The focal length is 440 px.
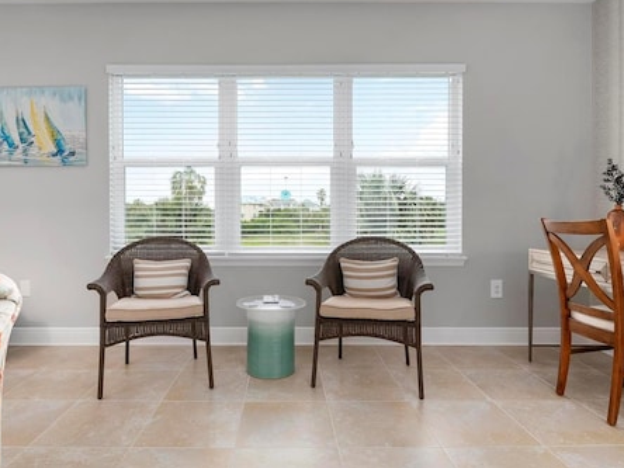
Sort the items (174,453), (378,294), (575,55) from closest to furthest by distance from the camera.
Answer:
(174,453) < (378,294) < (575,55)

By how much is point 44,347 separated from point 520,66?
13.4 feet

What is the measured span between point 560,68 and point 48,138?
383cm

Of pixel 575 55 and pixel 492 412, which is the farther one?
pixel 575 55

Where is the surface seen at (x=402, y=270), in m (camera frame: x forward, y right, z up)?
(2.98, 0.59, -0.24)

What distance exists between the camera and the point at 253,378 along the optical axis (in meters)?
2.64

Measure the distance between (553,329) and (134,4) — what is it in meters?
3.94

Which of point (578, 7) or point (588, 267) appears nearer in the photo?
point (588, 267)

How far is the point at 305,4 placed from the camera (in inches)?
124

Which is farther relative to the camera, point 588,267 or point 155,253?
point 155,253

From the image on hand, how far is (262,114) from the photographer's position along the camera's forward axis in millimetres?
3209

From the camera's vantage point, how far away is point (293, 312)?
2651mm

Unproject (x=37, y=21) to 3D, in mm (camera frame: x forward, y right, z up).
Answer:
(3035, -2040, 1574)

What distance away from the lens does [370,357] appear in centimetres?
307

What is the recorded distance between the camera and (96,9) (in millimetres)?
3066

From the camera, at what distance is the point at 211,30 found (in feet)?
10.3

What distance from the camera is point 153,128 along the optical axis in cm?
317

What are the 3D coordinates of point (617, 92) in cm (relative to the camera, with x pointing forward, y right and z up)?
(313, 209, 98)

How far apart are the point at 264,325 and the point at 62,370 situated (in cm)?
136

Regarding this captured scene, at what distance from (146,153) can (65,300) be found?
125cm

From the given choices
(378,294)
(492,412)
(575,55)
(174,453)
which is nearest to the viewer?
(174,453)

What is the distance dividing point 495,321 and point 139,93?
3158 millimetres

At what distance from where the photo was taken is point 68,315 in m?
3.19
